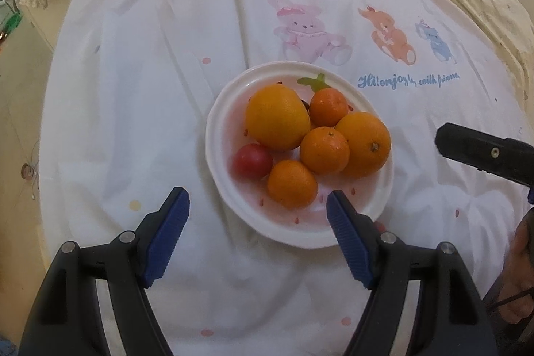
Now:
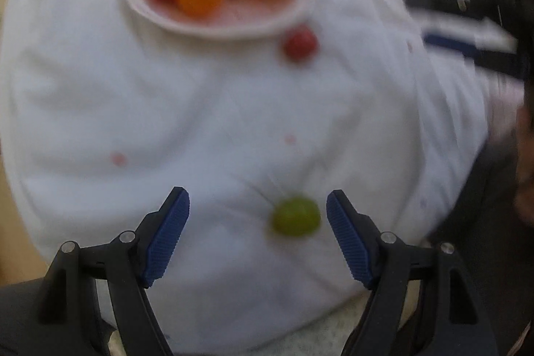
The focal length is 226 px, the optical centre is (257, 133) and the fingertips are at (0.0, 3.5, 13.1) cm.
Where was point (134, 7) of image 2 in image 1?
[215, 179]
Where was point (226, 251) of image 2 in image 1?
out of view
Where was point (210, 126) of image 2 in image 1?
[286, 313]
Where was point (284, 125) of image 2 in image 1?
[344, 310]
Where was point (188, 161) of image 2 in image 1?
[262, 335]
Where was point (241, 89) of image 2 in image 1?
[316, 282]
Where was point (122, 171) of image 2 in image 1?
[209, 341]
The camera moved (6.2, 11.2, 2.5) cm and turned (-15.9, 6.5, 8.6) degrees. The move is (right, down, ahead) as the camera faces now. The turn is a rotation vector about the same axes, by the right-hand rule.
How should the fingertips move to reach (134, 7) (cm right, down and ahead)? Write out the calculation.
In image 1: (215, 179)
Lens distortion: too large to triangulate
Depth by eye ≈ 15.2 cm
Right of the camera ≈ -10.7 cm
Down from the camera ≈ -11.0 cm
From the fingertips = (right, down, depth) − fingertips = (-10.7, -11.0, 15.2) − (0.0, 3.5, 13.1) = (-10.7, -14.5, 2.1) cm
Would closing now pinch that exact spot? no
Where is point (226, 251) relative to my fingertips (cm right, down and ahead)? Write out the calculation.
In image 1: out of view, so can't triangulate
Depth by eye ≈ 13.9 cm
Right of the camera ≈ -2.1 cm
Down from the camera ≈ 8.1 cm
From the fingertips = (right, down, depth) − fingertips = (-2.1, 8.1, 13.9) − (0.0, 3.5, 13.1) = (-2.1, 4.6, 0.8) cm
Would closing now pinch that exact spot? no
